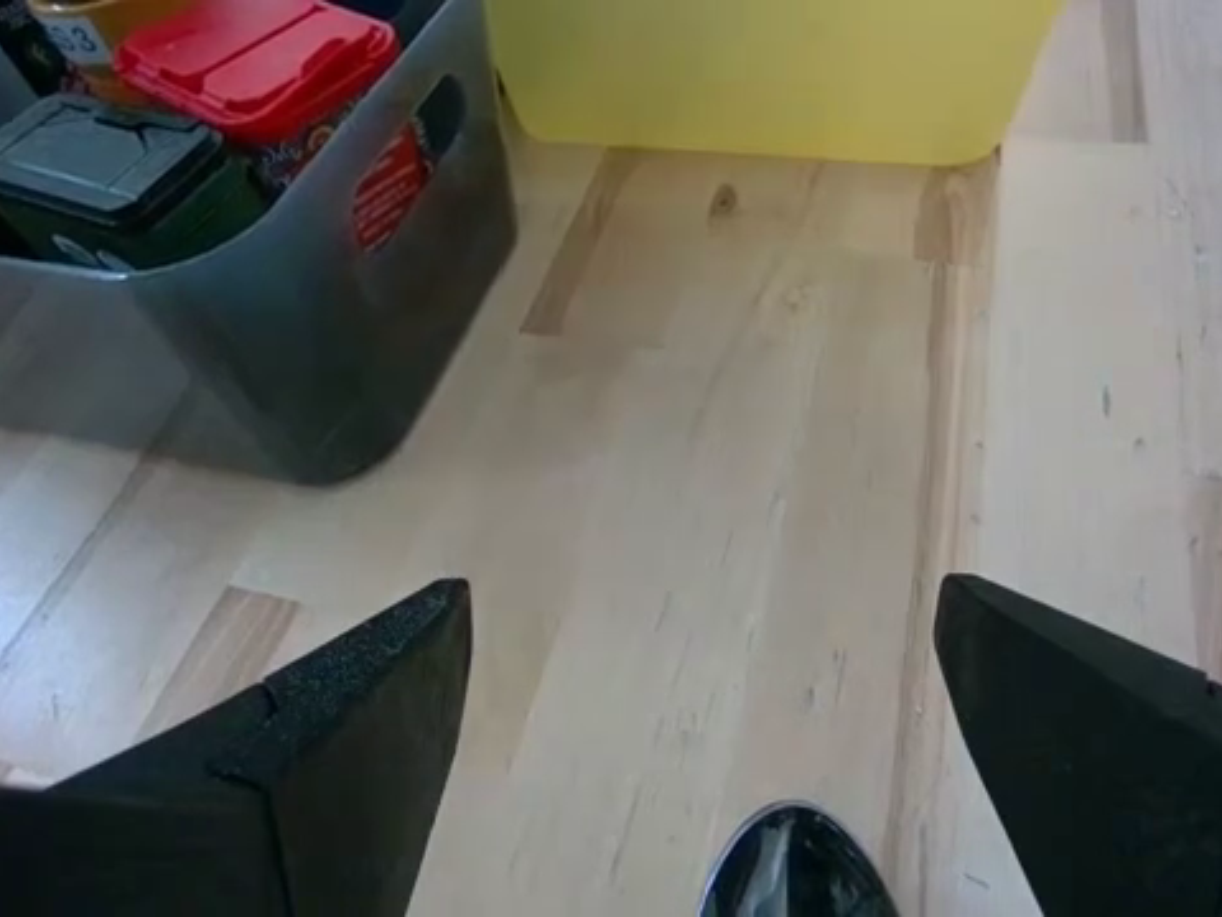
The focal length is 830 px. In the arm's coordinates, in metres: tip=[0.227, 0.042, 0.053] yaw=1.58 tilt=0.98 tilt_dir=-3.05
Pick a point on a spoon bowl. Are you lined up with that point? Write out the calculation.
Spoon bowl: pixel (798, 864)
Where the gripper would land if lowered vertically: (730, 764)
Error right in the image ≈ 0.011 m
Error up in the image ≈ -0.023 m
Image right, in the arm's axes = (cos(yaw), sin(yaw)) = (cos(1.58), sin(1.58)) = (-0.009, 1.000)
Image up, in the arm's axes = (-sin(yaw), cos(yaw)) = (-1.000, -0.009)
Move = error right · image right + error up · image up = 0.011 · (-0.009, 1.000) + (-0.023) · (-1.000, -0.009) = (0.023, 0.011) m
New position = tip + move = (0.227, 0.042) + (0.023, 0.011) = (0.250, 0.053) m
Length of the move = √(0.023² + 0.011²) = 0.025 m
Lined up (within 0.02 m)? 0.025 ≥ 0.02, so no
